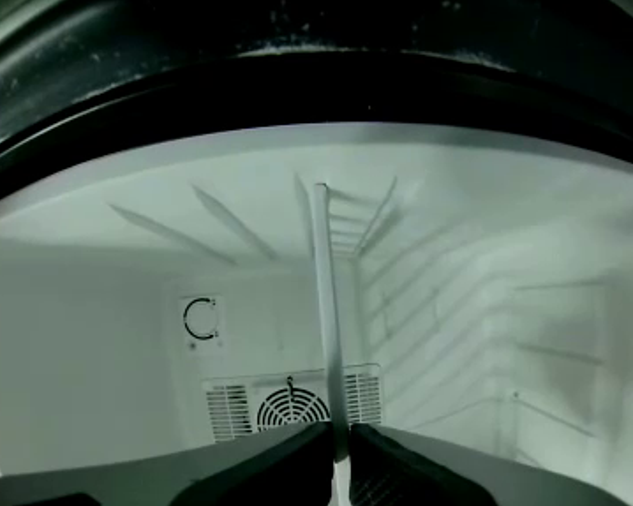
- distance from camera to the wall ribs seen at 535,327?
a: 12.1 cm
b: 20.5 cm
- b
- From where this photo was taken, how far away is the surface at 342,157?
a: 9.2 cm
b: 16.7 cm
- a
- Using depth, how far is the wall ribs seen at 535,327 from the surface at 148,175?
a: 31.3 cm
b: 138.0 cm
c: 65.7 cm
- a
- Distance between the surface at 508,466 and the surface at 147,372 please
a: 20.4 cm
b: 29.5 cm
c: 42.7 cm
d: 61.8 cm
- b
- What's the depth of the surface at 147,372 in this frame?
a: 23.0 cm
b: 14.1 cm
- a
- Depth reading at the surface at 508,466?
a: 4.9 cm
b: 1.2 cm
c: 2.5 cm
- a
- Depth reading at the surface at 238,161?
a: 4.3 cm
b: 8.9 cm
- b
